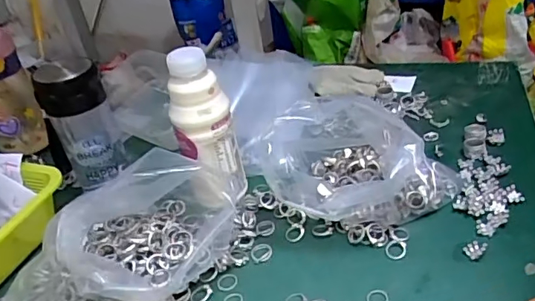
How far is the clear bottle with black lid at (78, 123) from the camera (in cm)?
59.4
